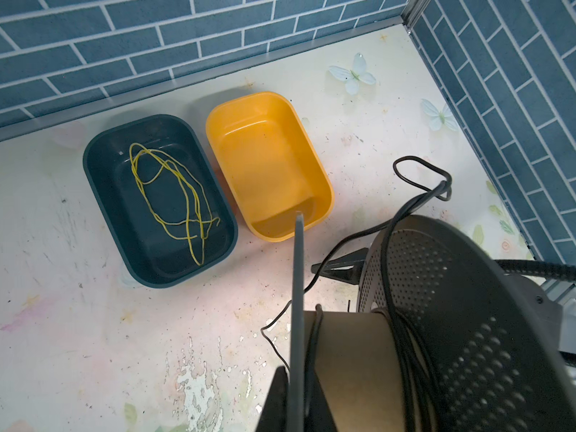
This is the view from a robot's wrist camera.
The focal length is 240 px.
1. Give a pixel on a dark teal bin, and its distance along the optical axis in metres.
[180, 278], 0.352m
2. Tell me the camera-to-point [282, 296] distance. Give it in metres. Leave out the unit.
0.436
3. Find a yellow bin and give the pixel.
[264, 157]
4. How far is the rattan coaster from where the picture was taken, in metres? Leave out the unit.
Not in frame
